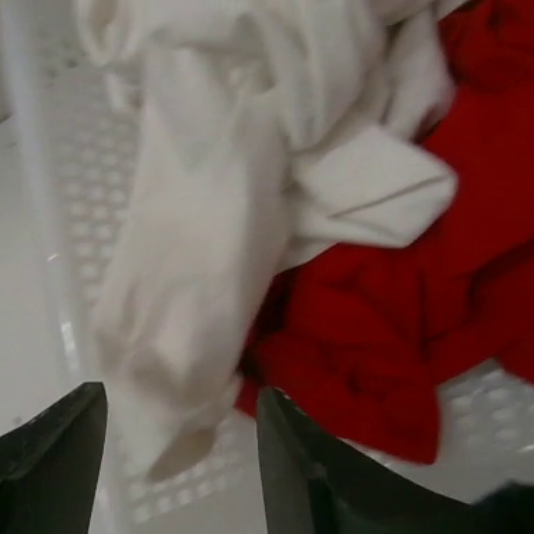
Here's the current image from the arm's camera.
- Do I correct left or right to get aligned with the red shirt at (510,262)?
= right
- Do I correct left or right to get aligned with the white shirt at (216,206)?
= right
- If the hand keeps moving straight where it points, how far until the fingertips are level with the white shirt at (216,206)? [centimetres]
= 11.4
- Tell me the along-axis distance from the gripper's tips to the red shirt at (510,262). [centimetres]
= 8.1
